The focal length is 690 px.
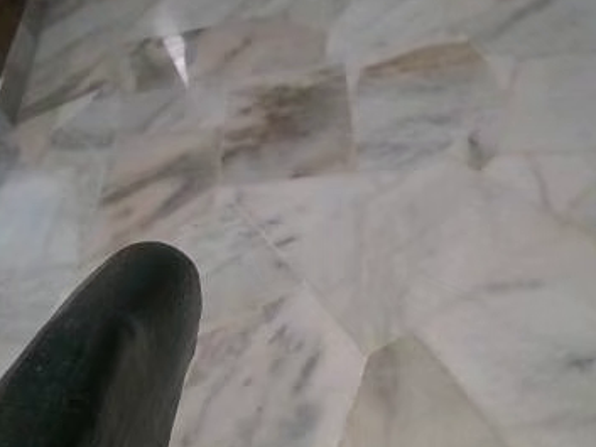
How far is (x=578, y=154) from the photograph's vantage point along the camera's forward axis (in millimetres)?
1124

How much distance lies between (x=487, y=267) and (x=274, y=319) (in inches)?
13.63

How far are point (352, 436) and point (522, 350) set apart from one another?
0.848 ft

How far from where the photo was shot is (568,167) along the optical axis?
3.643ft

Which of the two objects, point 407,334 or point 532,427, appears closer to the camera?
point 532,427

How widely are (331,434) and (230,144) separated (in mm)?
777

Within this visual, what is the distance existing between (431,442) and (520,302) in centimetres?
24.5

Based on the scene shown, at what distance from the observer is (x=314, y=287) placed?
3.704 feet

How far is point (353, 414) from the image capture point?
0.94 m

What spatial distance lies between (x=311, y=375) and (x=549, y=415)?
343 millimetres

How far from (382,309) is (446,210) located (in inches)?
8.70

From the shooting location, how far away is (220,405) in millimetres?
1030

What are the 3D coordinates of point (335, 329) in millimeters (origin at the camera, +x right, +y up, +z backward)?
(59, -164, -1051)

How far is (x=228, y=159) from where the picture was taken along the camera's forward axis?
149.0cm

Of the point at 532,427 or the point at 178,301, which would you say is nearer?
the point at 178,301

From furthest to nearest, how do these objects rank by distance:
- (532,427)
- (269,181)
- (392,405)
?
(269,181)
(392,405)
(532,427)

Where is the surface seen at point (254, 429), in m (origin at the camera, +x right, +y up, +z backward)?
(-0.060, -0.293, -0.978)

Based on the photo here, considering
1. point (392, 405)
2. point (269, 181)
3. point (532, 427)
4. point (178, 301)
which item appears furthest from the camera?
point (269, 181)

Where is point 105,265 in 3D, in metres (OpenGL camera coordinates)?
(-0.027, -0.006, -0.100)

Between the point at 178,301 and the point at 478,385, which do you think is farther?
the point at 478,385

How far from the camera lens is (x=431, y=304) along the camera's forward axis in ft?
3.34

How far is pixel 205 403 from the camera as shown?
3.420ft

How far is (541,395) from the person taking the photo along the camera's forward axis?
85.6 centimetres
